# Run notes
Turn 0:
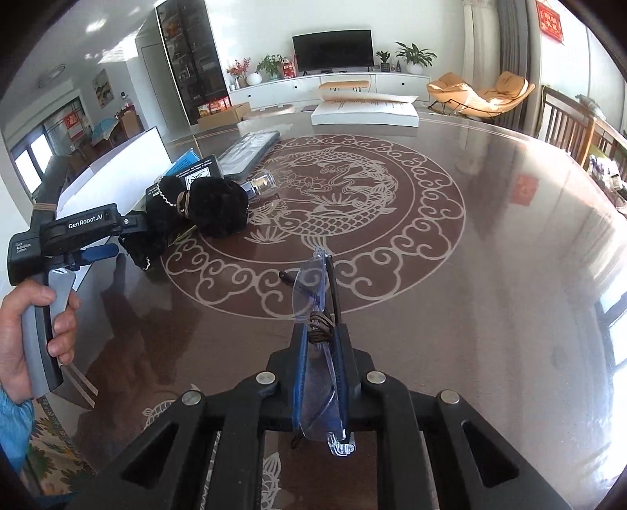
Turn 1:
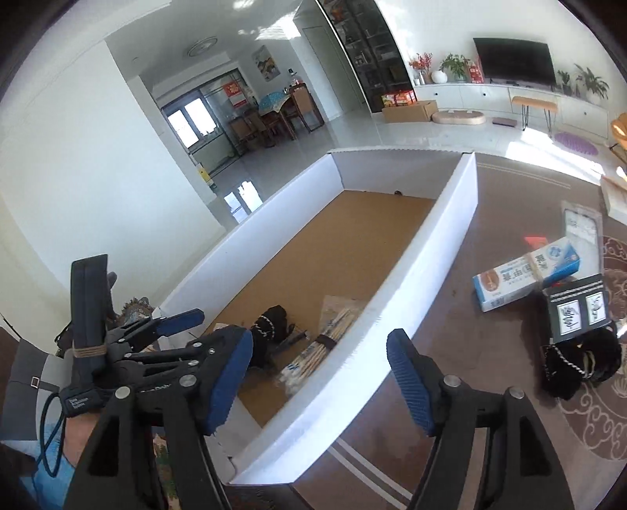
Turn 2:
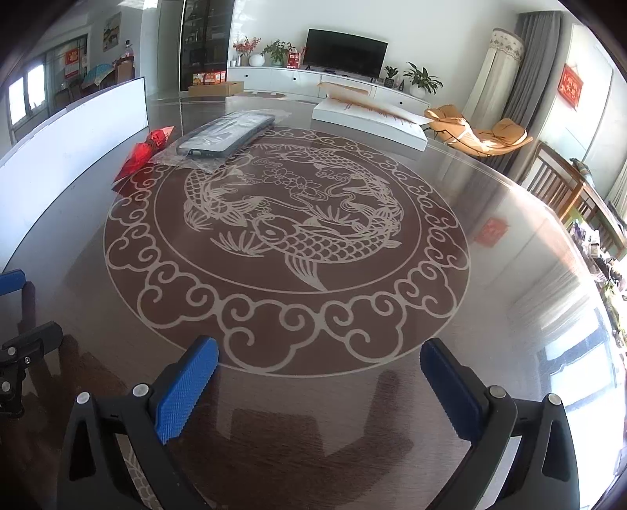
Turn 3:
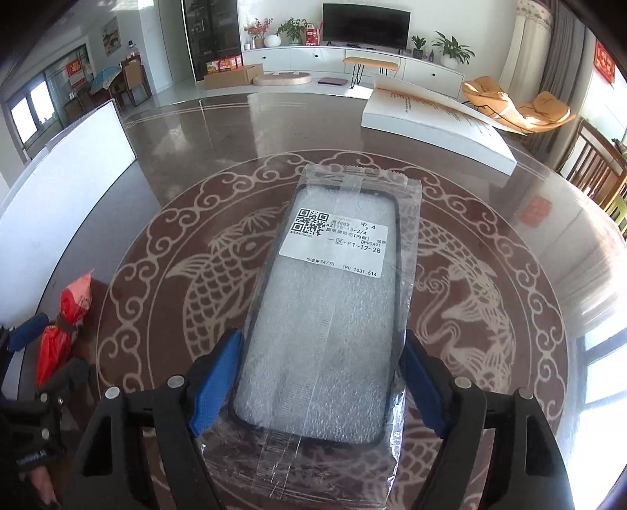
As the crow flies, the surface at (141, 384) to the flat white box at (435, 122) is 0.369 m.
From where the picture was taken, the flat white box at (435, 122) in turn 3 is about 0.226 m away.
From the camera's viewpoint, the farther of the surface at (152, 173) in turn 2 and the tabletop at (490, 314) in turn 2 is the surface at (152, 173) in turn 2.
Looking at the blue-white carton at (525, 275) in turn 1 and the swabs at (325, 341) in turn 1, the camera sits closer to the blue-white carton.
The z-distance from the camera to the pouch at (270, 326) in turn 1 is 0.308 m.
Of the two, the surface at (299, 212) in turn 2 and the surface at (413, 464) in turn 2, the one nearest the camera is the surface at (413, 464) in turn 2.
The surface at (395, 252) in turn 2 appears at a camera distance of 0.178 m.
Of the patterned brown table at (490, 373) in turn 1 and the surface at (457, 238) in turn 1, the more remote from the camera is the surface at (457, 238) in turn 1.
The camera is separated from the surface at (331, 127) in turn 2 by 0.341 m.
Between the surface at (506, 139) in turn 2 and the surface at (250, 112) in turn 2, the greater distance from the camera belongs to the surface at (506, 139) in turn 2.
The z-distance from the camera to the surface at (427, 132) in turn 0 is 0.341 m.
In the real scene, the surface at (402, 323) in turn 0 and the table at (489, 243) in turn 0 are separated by 0.118 m, point to point.
